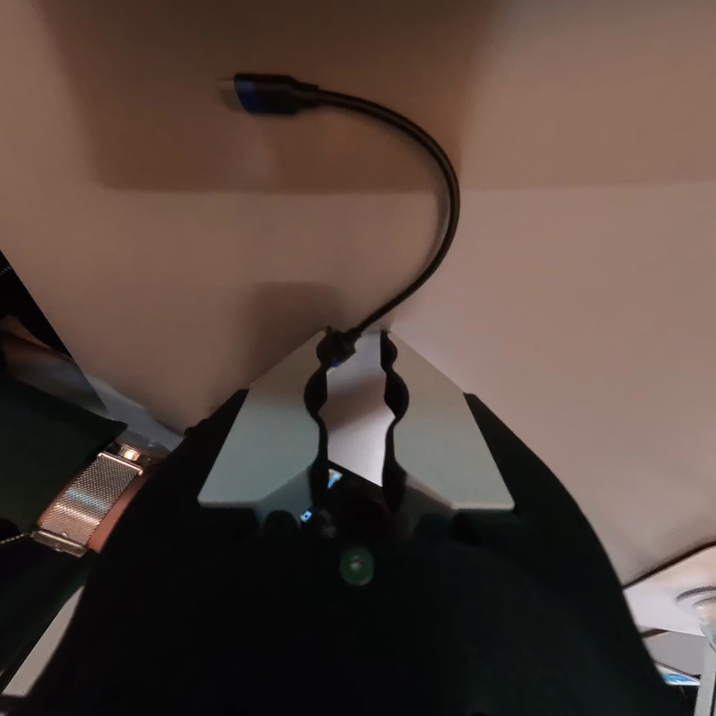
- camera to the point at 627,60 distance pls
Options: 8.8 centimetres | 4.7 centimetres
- 8.8 centimetres
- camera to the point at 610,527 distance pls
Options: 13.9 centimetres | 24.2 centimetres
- 24.2 centimetres
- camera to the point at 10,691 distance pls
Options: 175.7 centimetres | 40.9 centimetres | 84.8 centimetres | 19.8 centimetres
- 175.7 centimetres
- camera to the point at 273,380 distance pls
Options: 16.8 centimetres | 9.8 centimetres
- 9.8 centimetres
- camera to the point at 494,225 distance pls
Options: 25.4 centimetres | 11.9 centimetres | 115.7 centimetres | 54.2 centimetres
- 11.9 centimetres
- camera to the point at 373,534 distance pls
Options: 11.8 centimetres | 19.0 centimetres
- 11.8 centimetres
